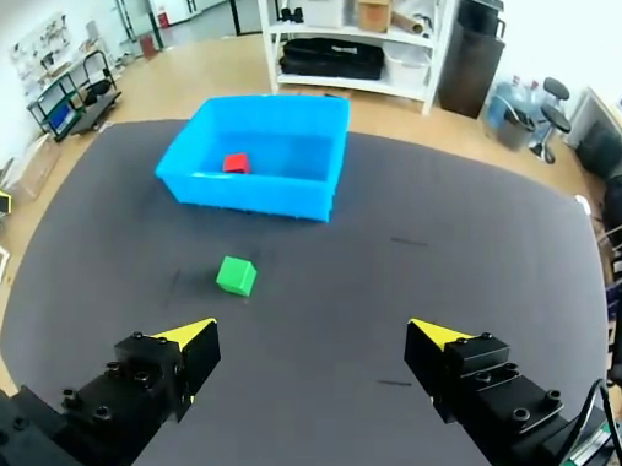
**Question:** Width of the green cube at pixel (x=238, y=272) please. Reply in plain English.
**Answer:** My estimate is 3.7 cm.

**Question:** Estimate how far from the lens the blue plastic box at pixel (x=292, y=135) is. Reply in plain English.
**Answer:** 38.4 cm from the camera.

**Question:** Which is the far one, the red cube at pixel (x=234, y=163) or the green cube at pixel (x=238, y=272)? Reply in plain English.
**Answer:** That's the red cube.

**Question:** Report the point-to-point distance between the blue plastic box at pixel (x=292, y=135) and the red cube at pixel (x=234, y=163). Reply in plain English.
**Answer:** Straight line: 11.1 cm.

